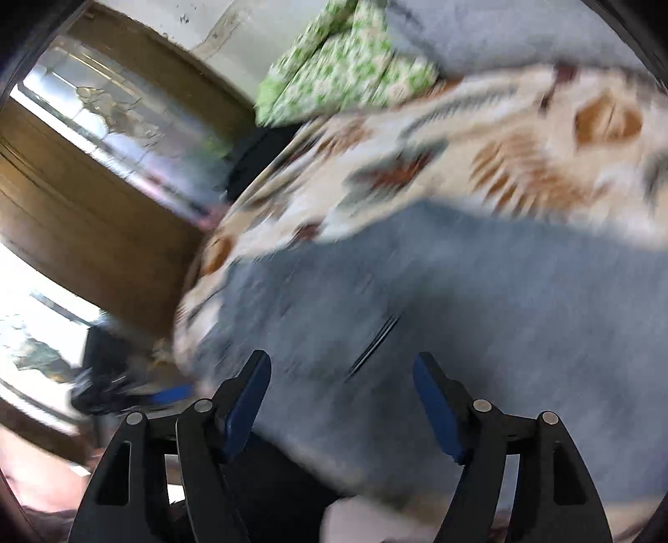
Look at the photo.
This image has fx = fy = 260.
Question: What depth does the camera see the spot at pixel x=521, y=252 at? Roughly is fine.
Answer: about 6 in

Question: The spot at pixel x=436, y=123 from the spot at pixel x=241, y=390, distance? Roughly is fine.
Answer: about 16 in

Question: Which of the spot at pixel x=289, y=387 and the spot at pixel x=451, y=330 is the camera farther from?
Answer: the spot at pixel x=289, y=387

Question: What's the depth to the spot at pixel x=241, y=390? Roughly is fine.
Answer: about 3 in

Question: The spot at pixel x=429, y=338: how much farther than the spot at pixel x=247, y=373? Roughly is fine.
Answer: about 3 in

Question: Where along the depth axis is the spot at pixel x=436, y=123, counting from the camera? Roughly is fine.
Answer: about 12 in

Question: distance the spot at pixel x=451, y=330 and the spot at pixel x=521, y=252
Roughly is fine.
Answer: about 3 in

